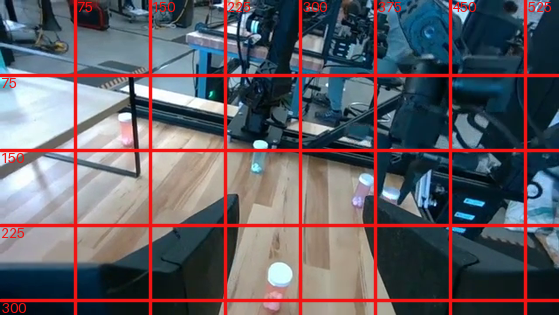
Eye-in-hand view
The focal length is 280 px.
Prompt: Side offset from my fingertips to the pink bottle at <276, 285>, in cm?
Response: 1.6 centimeters left.

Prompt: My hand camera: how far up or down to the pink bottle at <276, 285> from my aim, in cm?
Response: 17.2 centimeters down.

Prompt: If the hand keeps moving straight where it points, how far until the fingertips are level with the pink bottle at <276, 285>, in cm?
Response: 13.9 centimeters.

